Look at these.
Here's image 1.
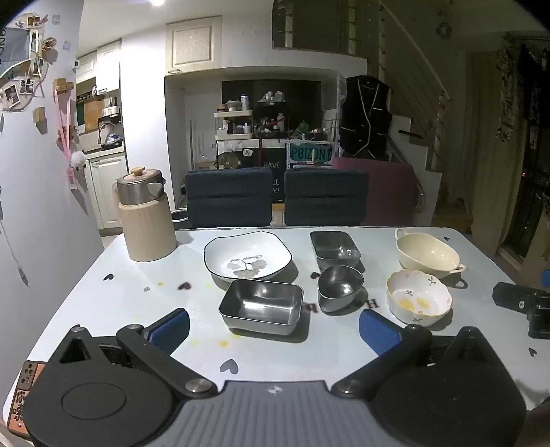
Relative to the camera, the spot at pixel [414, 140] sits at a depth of 6 feet.
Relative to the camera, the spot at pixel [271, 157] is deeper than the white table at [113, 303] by 5 feet.
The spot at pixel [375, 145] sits 6 feet from the camera.
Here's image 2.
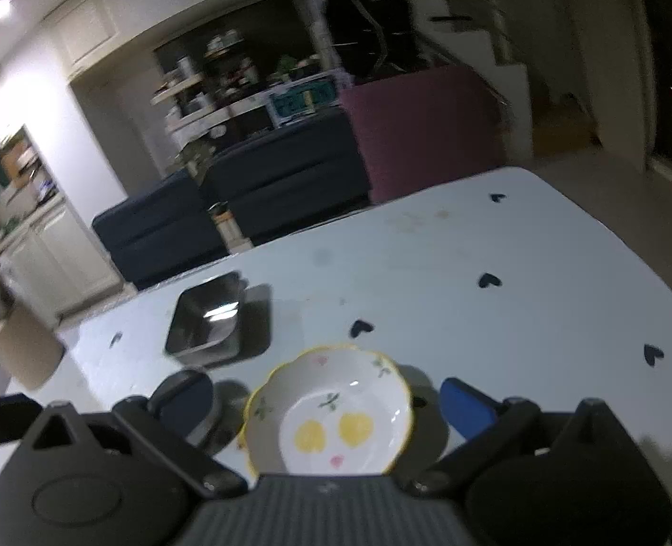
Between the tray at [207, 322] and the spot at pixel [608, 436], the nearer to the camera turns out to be the spot at pixel [608, 436].
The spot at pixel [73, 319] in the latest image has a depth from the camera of 8 feet.
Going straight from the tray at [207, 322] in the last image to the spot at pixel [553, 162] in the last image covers 8 feet.
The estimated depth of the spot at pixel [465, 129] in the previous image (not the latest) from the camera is 7 feet.
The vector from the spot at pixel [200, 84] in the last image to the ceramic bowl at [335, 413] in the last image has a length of 7 feet.
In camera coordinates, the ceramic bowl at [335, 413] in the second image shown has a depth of 1 foot.
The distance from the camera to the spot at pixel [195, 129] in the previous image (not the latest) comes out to 8 feet.
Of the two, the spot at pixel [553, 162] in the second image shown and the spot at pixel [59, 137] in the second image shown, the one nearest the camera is the spot at pixel [59, 137] in the second image shown.
